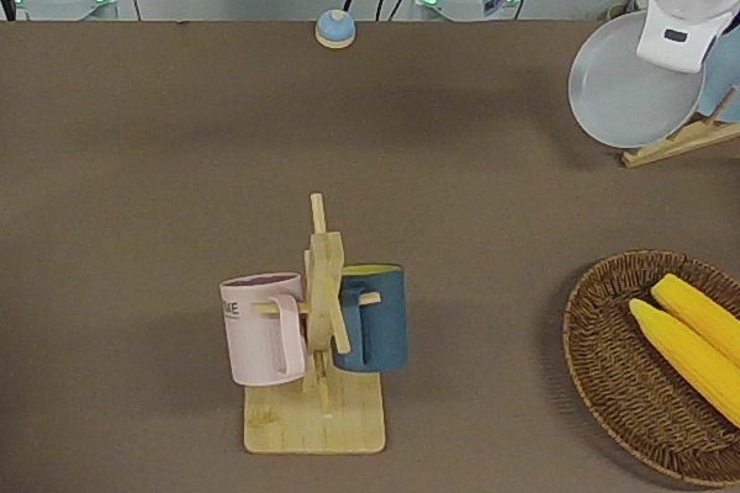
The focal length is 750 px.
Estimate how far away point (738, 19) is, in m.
0.888
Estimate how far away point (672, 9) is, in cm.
77.2
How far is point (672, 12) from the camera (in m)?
0.778
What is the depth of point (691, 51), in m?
0.783
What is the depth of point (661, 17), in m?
0.796
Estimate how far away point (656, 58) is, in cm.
80.4
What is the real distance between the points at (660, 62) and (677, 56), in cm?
1.8
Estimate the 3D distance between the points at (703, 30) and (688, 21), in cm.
1.7
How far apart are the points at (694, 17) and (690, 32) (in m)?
0.021
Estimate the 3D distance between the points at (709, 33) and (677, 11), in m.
0.043
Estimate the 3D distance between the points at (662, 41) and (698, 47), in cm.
3.4
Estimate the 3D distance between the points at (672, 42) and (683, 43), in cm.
1.1
